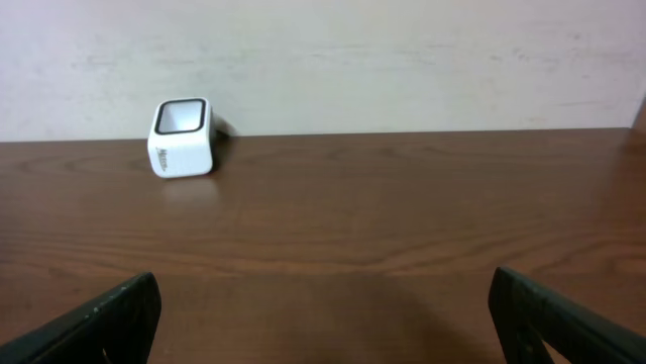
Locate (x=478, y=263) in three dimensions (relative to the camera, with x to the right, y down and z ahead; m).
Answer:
(0.158, 0.082, 0.325)

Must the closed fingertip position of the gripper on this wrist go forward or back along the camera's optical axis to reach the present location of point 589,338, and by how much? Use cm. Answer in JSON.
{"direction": "back", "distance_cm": 3.3}

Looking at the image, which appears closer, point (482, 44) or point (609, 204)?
point (609, 204)

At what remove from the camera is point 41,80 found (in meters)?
0.579

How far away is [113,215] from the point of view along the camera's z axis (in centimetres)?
41.7

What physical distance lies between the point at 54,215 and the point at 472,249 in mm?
514

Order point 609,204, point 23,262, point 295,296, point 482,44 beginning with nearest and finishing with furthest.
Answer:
1. point 295,296
2. point 23,262
3. point 609,204
4. point 482,44

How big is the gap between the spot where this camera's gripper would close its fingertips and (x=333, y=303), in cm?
21.0

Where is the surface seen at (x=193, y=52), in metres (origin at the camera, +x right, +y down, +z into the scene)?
(-0.212, -0.214, 0.544)

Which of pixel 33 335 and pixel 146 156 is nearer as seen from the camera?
pixel 33 335

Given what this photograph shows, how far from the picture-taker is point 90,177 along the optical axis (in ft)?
1.660

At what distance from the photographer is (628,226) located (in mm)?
362

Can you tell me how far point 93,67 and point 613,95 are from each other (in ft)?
2.971

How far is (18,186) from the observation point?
491mm

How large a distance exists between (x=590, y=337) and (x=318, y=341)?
228 mm

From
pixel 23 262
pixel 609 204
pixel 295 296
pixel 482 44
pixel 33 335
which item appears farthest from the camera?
pixel 482 44

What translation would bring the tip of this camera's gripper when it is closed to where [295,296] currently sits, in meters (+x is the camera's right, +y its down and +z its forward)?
(-0.022, 0.071, 0.204)

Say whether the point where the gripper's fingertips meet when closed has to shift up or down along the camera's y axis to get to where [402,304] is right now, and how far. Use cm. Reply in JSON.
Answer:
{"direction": "down", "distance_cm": 7.4}

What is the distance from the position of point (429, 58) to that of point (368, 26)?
114 millimetres

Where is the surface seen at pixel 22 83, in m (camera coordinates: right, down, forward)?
(-0.534, -0.174, 0.584)

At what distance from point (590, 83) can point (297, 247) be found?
580 mm

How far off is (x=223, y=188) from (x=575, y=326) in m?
0.441

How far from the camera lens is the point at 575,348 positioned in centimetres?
6.5

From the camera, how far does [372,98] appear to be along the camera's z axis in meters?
0.575

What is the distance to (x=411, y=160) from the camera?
1.685 feet

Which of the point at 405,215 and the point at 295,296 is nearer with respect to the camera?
the point at 295,296

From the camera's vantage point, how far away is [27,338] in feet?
0.198
